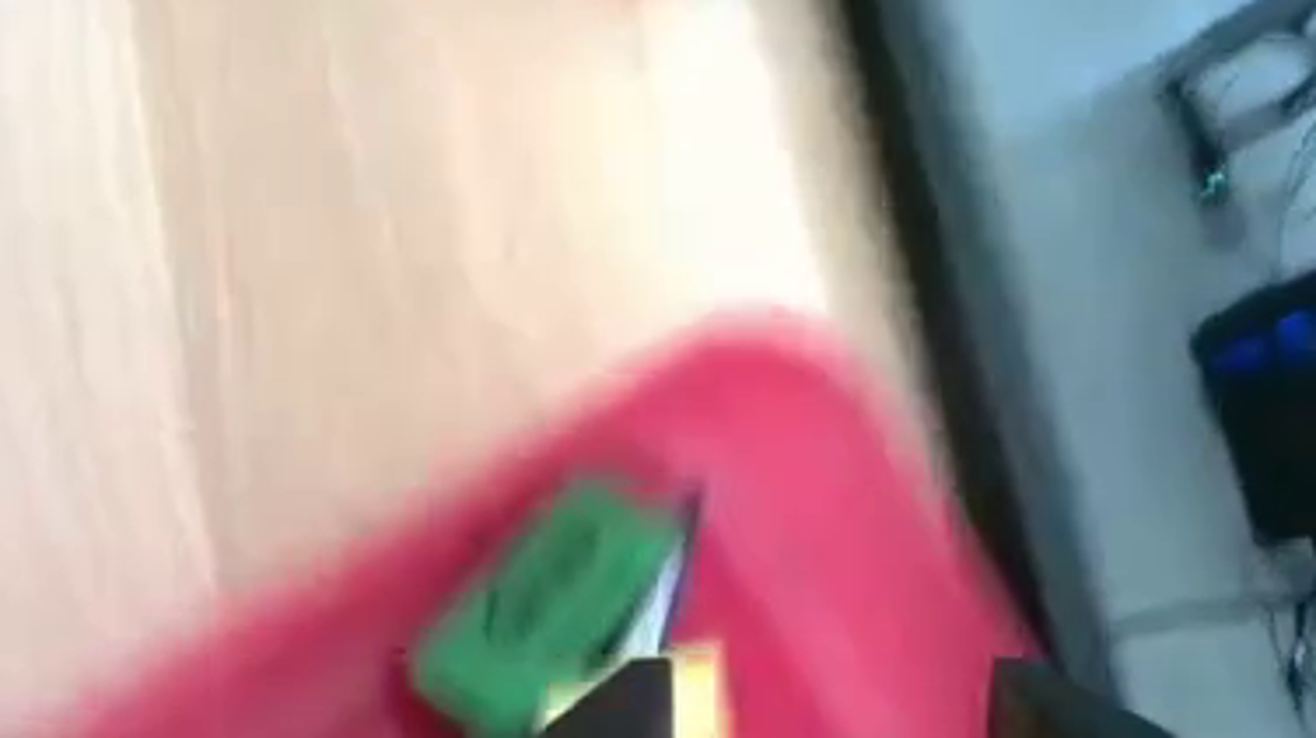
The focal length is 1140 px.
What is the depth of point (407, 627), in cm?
16.8
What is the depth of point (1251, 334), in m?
2.044
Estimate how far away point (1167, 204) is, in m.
2.188
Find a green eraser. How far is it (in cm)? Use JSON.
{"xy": [540, 603], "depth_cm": 16.9}
